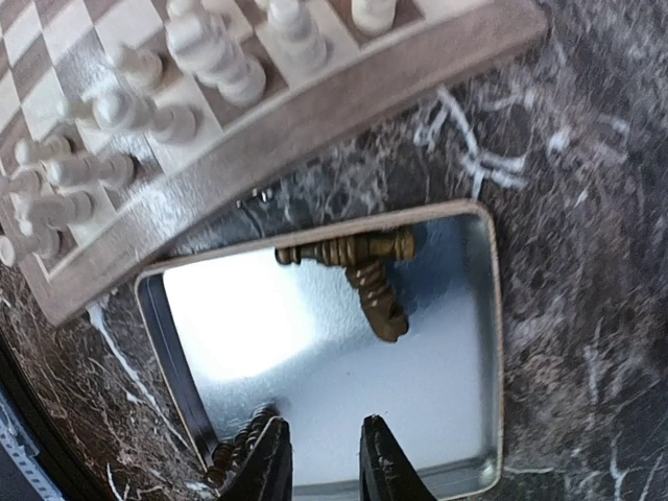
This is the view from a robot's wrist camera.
Q1. Checking: how far is point (x=265, y=263) from my camera right now?
A1. Its depth is about 16 cm.

Q2. Looking at this photo, what's the depth of point (x=351, y=64)?
A2. I'd estimate 12 cm.

Q3. Figure out whether point (x=437, y=444) or point (x=136, y=485) is nearer the camera.
A3. Point (x=437, y=444) is closer.

Q4. What is the Euclidean distance between point (x=286, y=335) and point (x=561, y=484)?
A4. Approximately 23 cm.

Q5. What's the z-distance of point (x=561, y=484) from the camera?
A5. 18 cm from the camera.

Q6. What distance separates point (x=286, y=335) from the camera?
A6. I'd say 17 cm.

Q7. Between point (x=351, y=64) and point (x=136, y=485), how far is it?
A7. They're about 30 cm apart.

Q8. Along the viewing direction, how far away is point (x=98, y=332)?
A8. Somewhere near 18 cm.

